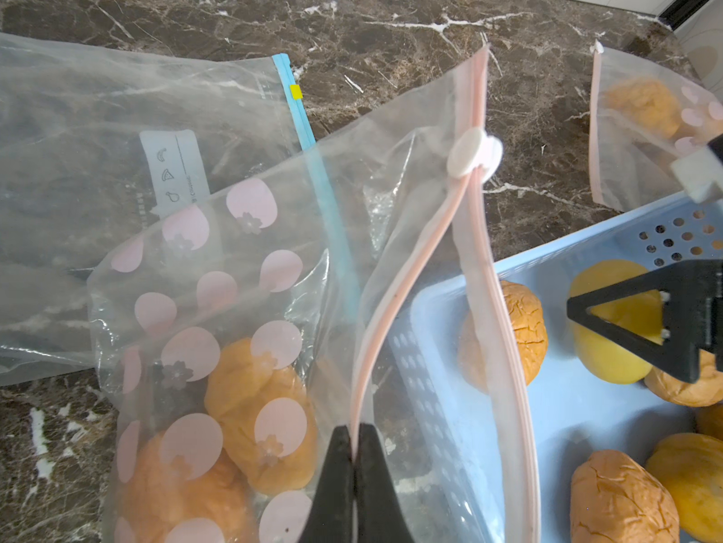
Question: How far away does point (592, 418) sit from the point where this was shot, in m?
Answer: Approximately 0.280 metres.

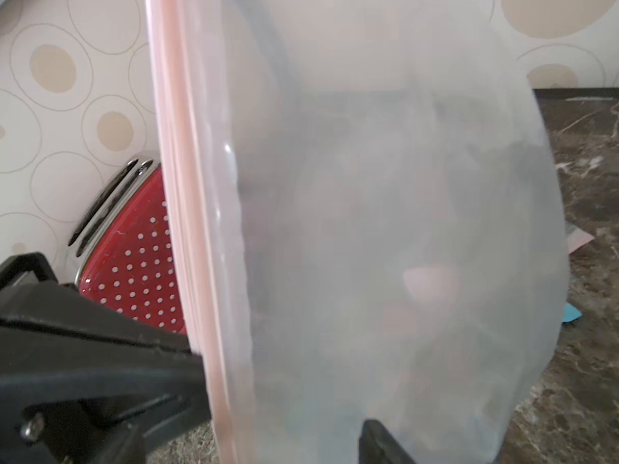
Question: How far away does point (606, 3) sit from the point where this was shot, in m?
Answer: Approximately 0.418 metres.

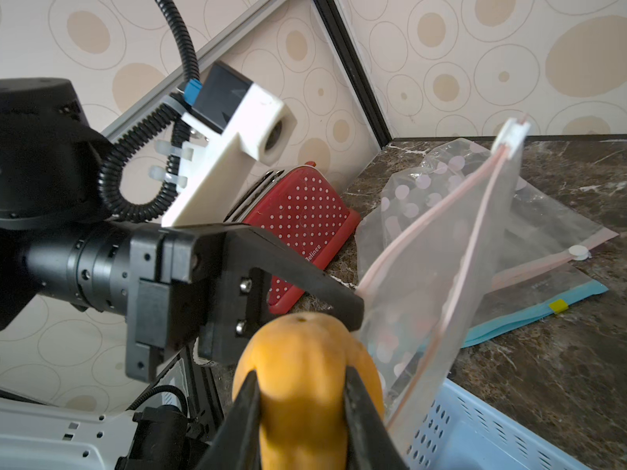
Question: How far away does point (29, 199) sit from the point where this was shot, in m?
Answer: Approximately 0.119 metres.

